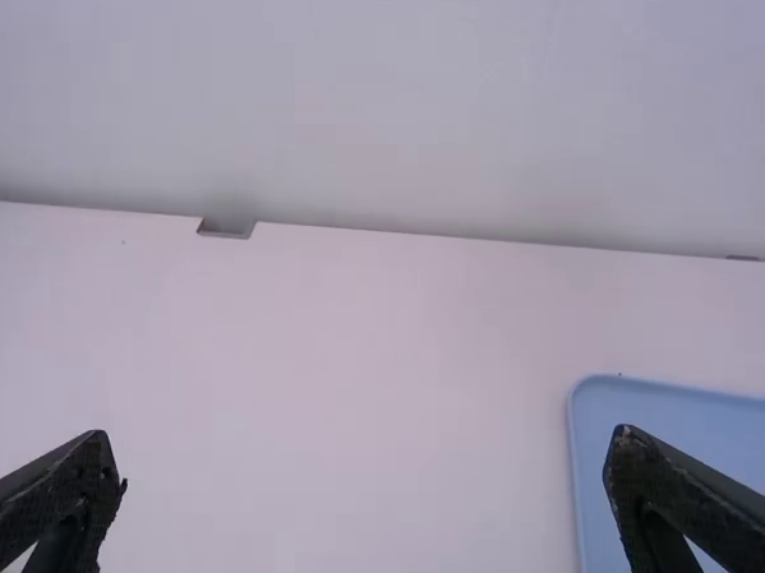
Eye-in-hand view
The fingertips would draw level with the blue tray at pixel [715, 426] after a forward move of 24 centimeters.
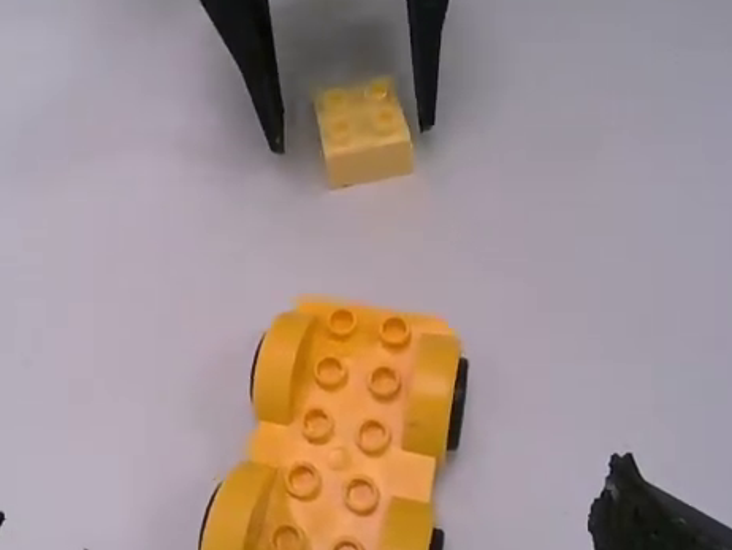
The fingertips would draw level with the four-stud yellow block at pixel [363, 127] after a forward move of 16 centimeters.
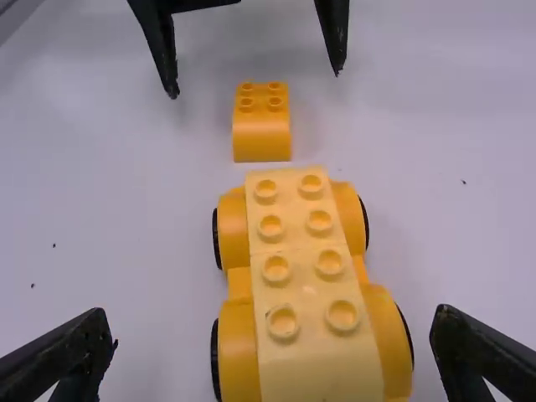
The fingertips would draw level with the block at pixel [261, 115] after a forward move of 11 centimeters.
